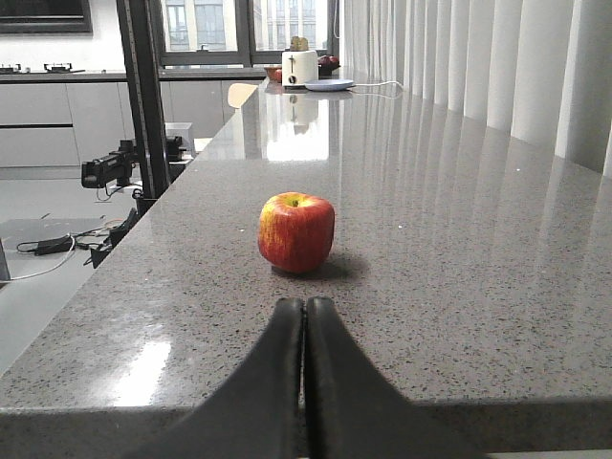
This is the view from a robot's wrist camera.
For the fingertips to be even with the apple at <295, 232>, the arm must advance 27.2 cm.
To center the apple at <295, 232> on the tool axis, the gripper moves 0.5 cm left and 9.0 cm down.
